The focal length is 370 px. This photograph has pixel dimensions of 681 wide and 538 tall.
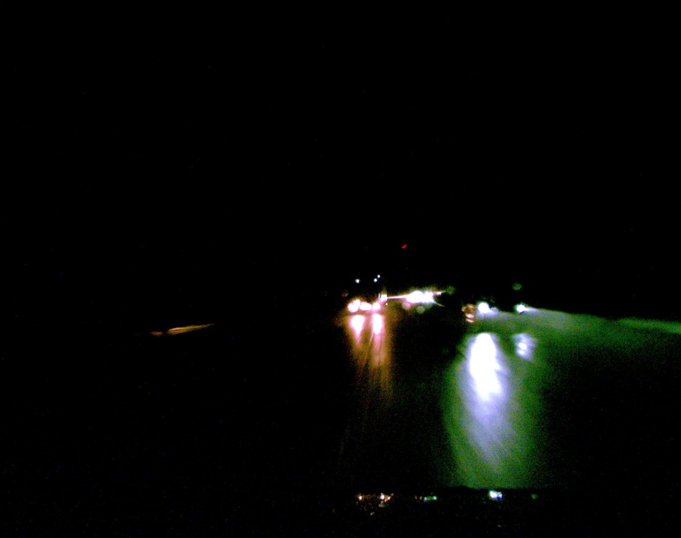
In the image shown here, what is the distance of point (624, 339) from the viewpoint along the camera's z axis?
452 inches

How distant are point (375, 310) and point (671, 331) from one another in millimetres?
28499

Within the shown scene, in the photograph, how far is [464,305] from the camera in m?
19.6

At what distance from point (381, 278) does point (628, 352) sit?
32.2 metres

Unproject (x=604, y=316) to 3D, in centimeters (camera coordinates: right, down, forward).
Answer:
(993, 176, 1287)

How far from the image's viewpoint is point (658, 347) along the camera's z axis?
9821 mm

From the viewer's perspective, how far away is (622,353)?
8.97m

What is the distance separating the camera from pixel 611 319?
1252 centimetres

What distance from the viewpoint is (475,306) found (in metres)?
19.2

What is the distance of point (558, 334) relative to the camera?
566 inches

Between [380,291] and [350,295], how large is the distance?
14982mm

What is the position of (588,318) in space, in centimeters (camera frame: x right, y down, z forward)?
(1014, 196, 1401)

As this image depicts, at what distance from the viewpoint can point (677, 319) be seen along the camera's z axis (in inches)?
376

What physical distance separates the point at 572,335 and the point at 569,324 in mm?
2151

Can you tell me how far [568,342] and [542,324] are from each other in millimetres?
7439

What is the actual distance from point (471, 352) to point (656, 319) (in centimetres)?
592

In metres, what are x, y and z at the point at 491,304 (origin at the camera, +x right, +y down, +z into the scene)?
(8.16, 1.90, 19.23)

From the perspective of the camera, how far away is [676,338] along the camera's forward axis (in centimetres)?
934
